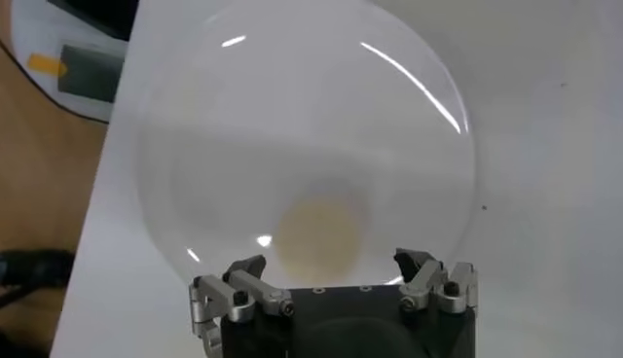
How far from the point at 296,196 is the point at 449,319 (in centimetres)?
19.2

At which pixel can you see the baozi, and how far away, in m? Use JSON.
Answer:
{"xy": [319, 233], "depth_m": 0.309}

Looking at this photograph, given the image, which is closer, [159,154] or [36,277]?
[159,154]

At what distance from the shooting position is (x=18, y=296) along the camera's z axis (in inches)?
37.93

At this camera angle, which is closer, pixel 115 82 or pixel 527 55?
pixel 527 55

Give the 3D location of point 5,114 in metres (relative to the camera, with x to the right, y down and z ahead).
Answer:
(-0.975, -0.223, 1.004)

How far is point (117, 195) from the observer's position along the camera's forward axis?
12.02 inches

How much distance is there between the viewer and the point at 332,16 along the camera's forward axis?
304 millimetres

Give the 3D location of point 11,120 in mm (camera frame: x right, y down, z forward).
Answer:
(-957, -205, 1004)

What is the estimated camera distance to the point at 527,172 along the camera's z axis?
0.324 meters

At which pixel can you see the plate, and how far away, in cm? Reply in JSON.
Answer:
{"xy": [195, 146], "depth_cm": 30.4}

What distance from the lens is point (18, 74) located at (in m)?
1.008

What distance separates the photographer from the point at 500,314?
0.317 meters

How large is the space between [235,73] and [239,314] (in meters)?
0.235

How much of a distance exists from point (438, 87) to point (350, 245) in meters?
0.176

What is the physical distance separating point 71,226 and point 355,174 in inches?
41.94

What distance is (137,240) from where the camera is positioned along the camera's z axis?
30.5 centimetres

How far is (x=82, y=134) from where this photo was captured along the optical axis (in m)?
1.009

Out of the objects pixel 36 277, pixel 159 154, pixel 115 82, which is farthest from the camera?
pixel 36 277
